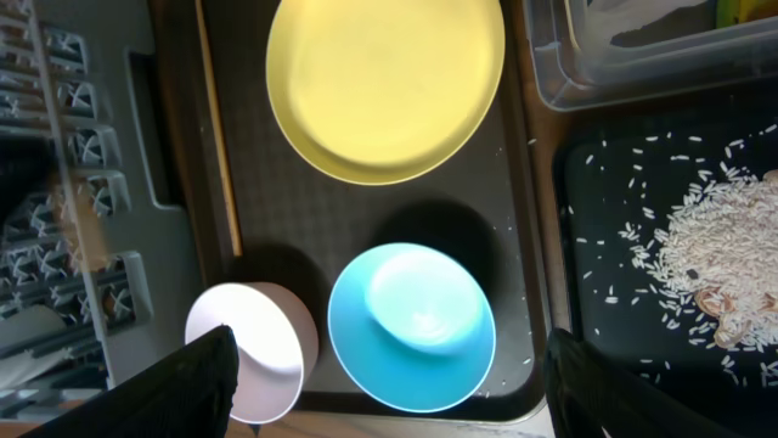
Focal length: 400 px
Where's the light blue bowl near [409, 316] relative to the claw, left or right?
Should be right.
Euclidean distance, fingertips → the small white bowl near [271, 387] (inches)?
I'd put it at 12.0in.
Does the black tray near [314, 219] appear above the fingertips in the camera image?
Yep.
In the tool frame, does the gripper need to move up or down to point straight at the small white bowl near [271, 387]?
Move the gripper down.
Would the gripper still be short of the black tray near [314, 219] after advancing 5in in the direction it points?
Yep.
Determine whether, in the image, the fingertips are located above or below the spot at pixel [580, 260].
In the image, the fingertips are below the spot at pixel [580, 260].
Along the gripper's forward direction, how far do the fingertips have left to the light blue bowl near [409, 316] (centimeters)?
The light blue bowl near [409, 316]: 18.3cm.
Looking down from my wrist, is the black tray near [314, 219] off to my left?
Yep.
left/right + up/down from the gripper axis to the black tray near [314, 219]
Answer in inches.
Go 2.5in to the left and 2.8in down.
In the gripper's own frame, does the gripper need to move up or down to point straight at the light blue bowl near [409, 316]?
Go down.
